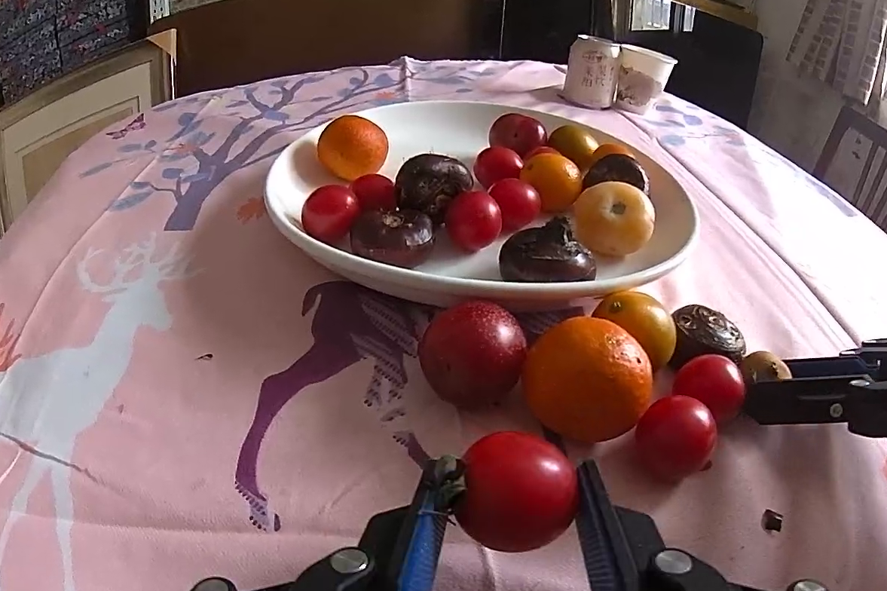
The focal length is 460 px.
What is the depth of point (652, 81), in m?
0.481
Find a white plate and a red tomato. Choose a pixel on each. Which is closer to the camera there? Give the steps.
White plate: pixel (336, 268), depth ≈ 18.4 cm
Red tomato: pixel (517, 491), depth ≈ 10.1 cm
Comparison: 10.1 < 18.4
Closer: red tomato
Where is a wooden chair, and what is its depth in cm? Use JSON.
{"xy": [885, 182], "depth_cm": 67.4}
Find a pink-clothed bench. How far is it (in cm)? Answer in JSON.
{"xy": [139, 437], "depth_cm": 14.0}
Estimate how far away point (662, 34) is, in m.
1.091
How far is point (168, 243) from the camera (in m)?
0.226
